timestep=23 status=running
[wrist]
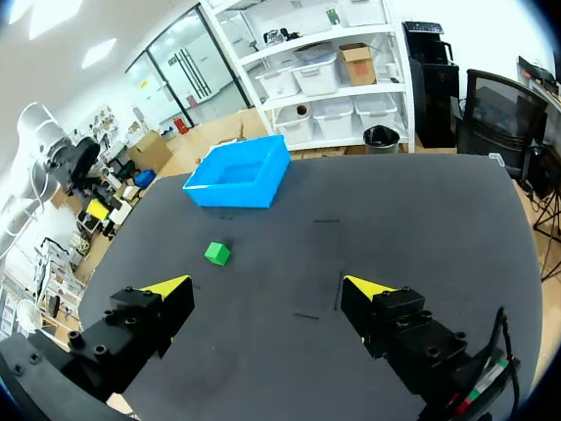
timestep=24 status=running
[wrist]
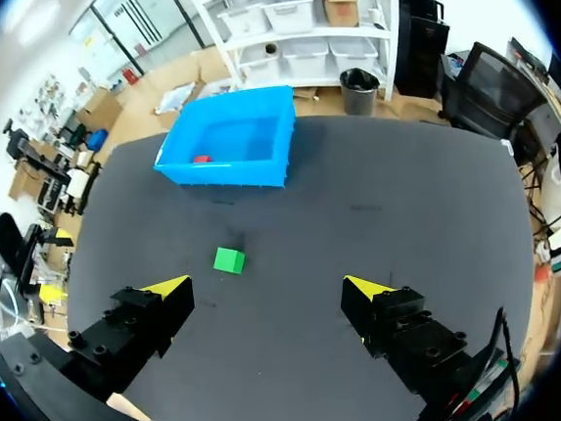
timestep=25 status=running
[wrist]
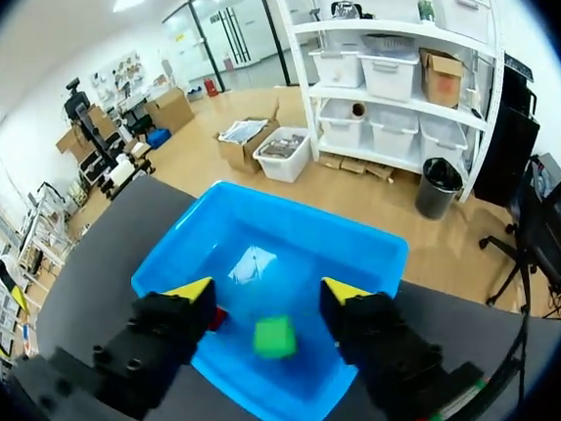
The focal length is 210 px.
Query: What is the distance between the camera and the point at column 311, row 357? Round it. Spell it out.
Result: sixteen centimetres
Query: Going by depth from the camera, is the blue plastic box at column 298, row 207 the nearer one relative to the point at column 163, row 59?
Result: yes
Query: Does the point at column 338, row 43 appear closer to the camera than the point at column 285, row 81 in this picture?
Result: yes
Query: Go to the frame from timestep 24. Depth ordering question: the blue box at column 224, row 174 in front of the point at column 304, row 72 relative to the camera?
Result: yes
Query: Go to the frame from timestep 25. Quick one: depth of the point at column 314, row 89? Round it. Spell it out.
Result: one hundred three centimetres
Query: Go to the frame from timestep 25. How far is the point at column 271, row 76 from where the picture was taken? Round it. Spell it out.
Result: two hundred eighty-eight centimetres
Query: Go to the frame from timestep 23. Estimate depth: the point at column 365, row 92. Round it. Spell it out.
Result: one hundred ten centimetres
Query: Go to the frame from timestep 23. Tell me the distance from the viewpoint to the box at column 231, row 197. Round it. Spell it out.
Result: forty-three centimetres
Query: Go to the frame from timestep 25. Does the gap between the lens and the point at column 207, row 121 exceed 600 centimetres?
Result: no
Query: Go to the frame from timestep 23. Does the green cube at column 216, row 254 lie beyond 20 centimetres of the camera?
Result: yes
